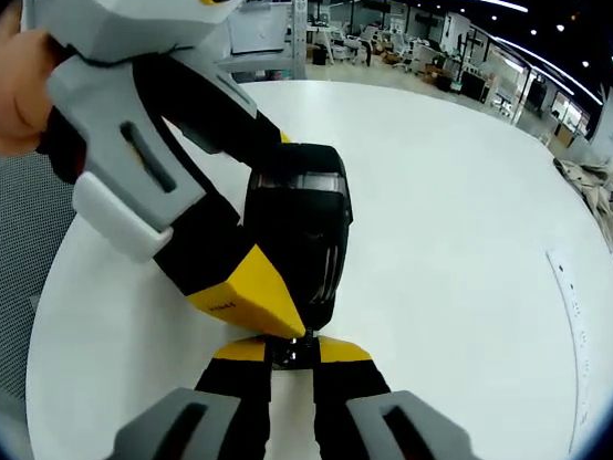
the tape measure seen at (x=295, y=225) z-depth (centimeters) = 9
the surface at (x=221, y=42) behind the surface at (x=401, y=220) (depth) (centimeters) = 50
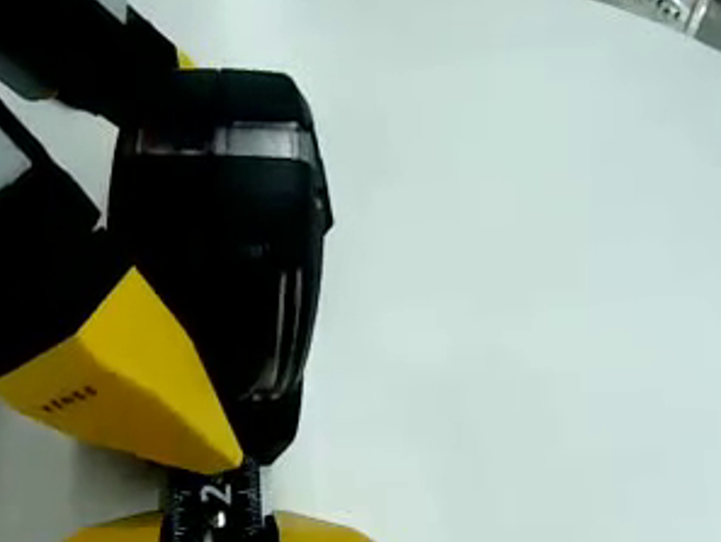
the case seen at (x=229, y=234) z-depth (centimeters) = 9
the surface at (x=469, y=168) behind the surface at (x=404, y=521) (depth) (centimeters) = 11
